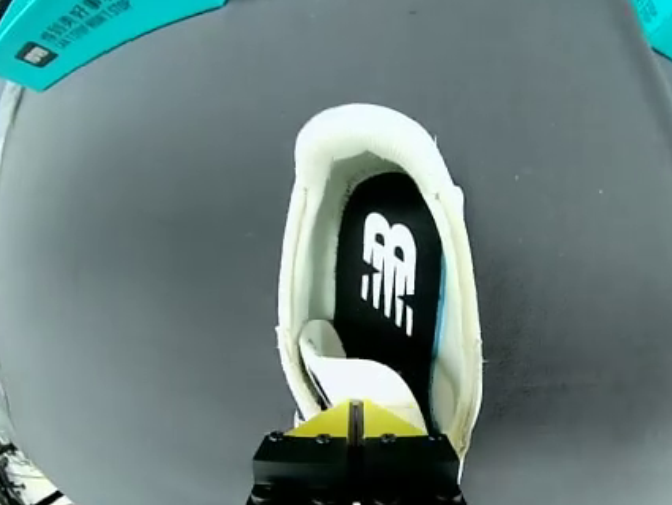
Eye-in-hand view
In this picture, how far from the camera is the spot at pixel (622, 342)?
0.168 metres

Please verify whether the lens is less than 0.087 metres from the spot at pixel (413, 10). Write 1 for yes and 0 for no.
0

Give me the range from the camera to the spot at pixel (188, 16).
0.246 metres

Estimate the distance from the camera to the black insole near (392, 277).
0.162 metres

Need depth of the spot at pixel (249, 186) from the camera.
0.225 metres

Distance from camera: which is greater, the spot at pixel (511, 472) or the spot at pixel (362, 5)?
The spot at pixel (362, 5)

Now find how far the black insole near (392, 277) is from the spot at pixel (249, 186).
0.124 metres

